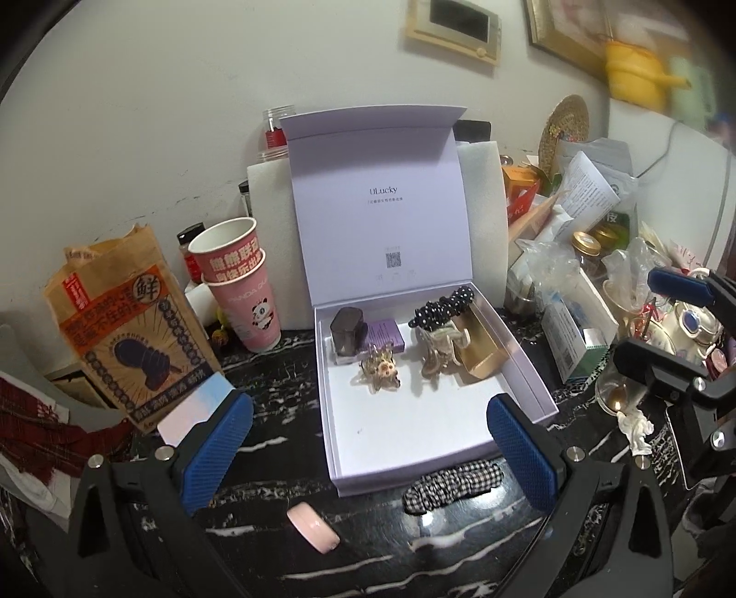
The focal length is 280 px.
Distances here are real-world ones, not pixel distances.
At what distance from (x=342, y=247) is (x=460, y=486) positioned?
0.299 m

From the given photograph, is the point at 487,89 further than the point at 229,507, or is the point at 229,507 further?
the point at 487,89

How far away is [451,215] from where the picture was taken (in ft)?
1.157

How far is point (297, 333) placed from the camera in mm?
417

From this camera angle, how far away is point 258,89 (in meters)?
0.365

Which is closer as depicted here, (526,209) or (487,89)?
(526,209)

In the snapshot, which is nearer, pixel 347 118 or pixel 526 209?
pixel 347 118

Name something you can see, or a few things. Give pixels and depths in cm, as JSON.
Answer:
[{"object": "gold carton", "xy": [479, 354], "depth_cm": 30.2}, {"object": "purple carton", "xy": [387, 334], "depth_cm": 37.2}, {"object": "black marbled counter", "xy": [285, 382], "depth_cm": 34.8}, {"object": "black beaded clip", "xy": [439, 309], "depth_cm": 31.1}, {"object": "dark faceted bottle", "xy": [348, 335], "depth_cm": 32.6}]

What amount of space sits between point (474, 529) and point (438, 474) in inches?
2.87

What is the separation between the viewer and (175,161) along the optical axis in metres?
0.390

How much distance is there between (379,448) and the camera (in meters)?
0.270

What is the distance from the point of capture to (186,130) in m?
0.362

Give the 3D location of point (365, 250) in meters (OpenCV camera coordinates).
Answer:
(-0.002, -0.077, 0.352)

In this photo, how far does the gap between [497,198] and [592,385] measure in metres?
0.291

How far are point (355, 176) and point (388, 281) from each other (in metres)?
0.142

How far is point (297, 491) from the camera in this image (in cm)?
23.8

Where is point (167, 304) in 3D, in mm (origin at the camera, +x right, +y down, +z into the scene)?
(-217, -8, 252)

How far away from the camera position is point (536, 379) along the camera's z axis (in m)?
0.256
